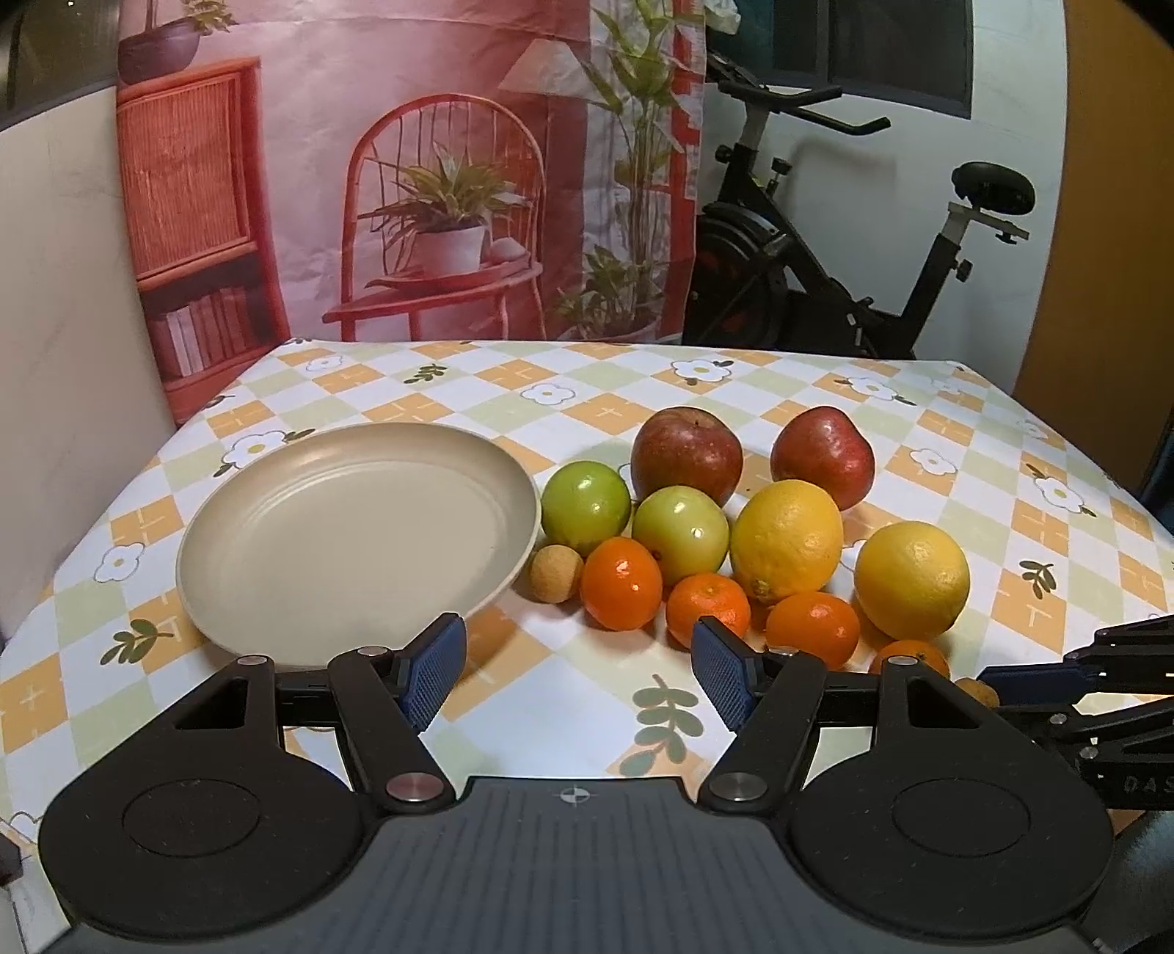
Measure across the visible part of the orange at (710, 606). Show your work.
Actual span ≈ 3.6 cm
Edges: (665, 614), (748, 601)
Span in the image = √((748 - 665)² + (614 - 601)²) = 84 px
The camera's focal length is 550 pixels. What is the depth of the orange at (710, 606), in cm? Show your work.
Distance = focal length × actual span / span in the image = 550 × 3.6 / 84 = 23.6 cm
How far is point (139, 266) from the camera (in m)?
0.520
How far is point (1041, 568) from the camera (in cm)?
26.6
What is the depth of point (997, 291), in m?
1.064
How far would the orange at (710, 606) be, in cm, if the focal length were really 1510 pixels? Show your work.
Distance = focal length × actual span / span in the image = 1510 × 3.6 / 84 = 64.7 cm
